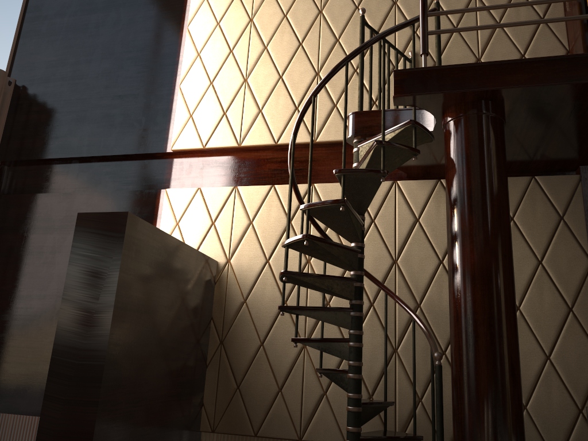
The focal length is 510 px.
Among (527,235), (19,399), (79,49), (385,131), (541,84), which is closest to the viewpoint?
(541,84)

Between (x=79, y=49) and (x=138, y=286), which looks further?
(x=79, y=49)

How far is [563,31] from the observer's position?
365 cm

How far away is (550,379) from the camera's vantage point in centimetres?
303

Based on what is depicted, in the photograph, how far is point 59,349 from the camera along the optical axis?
2510mm

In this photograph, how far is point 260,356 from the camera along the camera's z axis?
11.4 feet

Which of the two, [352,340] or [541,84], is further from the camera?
[352,340]

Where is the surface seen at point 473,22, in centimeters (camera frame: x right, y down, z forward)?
(135, -149, 384)

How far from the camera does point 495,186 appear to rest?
8.27ft

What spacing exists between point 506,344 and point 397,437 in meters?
0.87

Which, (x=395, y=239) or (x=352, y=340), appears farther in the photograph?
(x=395, y=239)

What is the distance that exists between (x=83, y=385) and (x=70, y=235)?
206 centimetres

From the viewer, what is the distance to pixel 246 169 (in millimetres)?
4052

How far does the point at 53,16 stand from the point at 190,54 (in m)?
1.67

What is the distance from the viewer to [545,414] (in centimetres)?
299

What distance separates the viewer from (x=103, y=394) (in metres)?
2.41

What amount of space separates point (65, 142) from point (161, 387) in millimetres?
2587

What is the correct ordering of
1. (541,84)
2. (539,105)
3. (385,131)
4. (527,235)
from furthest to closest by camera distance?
(527,235), (385,131), (539,105), (541,84)

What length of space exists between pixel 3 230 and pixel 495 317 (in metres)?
4.00

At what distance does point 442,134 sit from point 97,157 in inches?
115

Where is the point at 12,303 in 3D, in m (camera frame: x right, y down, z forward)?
(-2.28, 0.67, 4.13)

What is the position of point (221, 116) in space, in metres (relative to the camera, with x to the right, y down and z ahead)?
(-0.59, -0.85, 4.14)

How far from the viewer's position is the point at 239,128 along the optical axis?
4.07m
